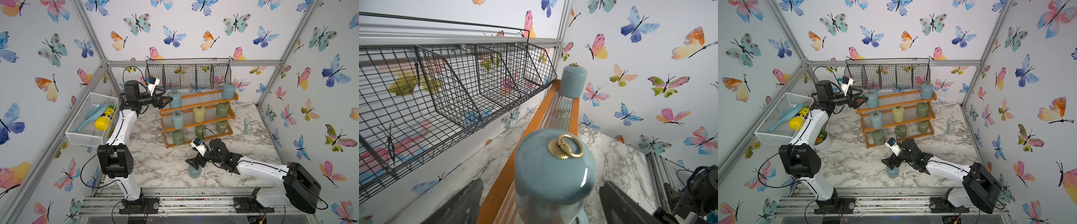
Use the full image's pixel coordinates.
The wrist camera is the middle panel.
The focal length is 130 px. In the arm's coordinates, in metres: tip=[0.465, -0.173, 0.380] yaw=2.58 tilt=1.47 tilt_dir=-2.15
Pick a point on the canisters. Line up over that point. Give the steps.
Canisters: at (554, 174)
Going straight down, the gripper lands at: (539, 187)
Gap right in the image: about 0.011 m
Gap up in the image: about 0.007 m
Image right, in the arm's axes = (cos(yaw), sin(yaw)) = (cos(2.58), sin(2.58)) = (-0.846, 0.533)
Image up, in the arm's axes = (-sin(yaw), cos(yaw)) = (-0.533, -0.846)
Move = gap right * image right + gap up * image up = 0.011 * (-0.846, 0.533) + 0.007 * (-0.533, -0.846) = (-0.013, 0.000) m
Goal = tip + move = (0.465, -0.173) + (-0.013, 0.000) = (0.452, -0.173) m
Length of the move = sqrt((-0.013)^2 + 0.000^2) = 0.013 m
Lined up before moving (within 0.02 m)? 0.013 < 0.02, so yes
